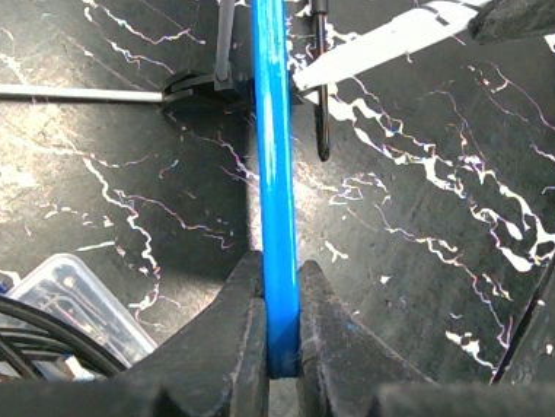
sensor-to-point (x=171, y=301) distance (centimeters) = 32
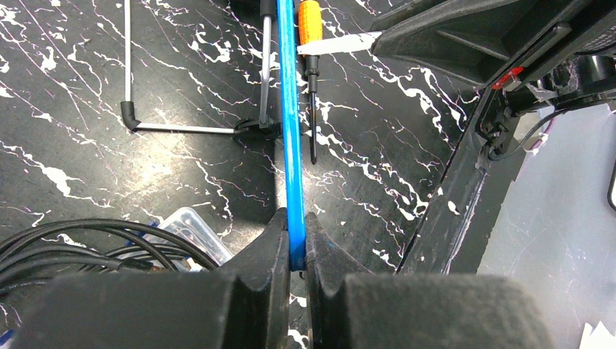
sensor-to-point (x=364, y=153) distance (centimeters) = 39
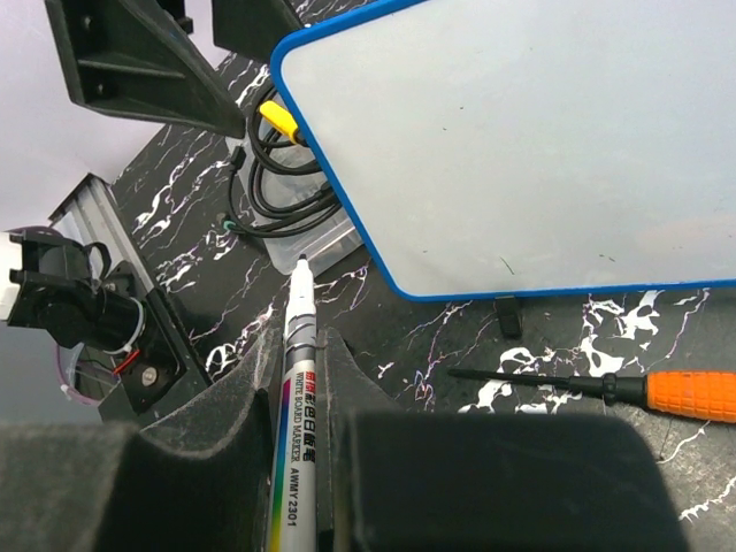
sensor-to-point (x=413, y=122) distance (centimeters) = 25
